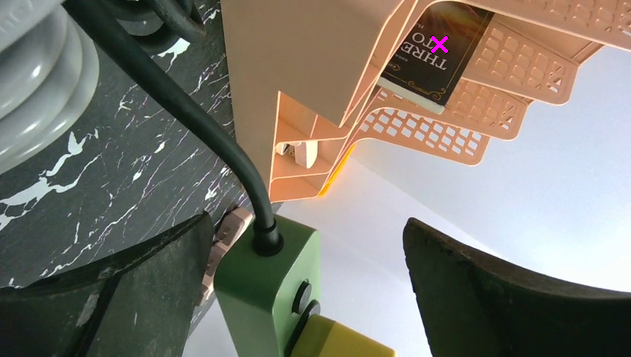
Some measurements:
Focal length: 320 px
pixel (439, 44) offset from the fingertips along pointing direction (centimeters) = 22.3
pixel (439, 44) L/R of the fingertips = right
